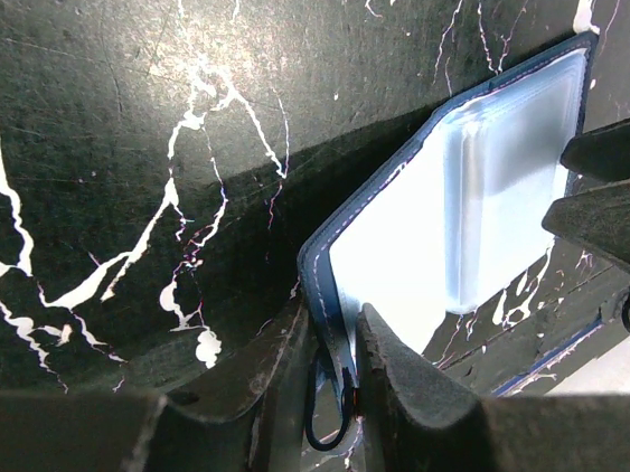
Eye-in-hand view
From the lens, the spot at pixel (x=466, y=343) is about 26 centimeters away.
The depth of the spot at pixel (x=248, y=19) is 11 centimeters.
The spot at pixel (x=24, y=149) is at a depth of 10 centimeters.
Ranking the spot at pixel (x=78, y=162) and the spot at pixel (x=613, y=115) by depth, the farther comes out as the spot at pixel (x=613, y=115).
The spot at pixel (x=78, y=162) and the spot at pixel (x=248, y=19) are 5 centimeters apart.
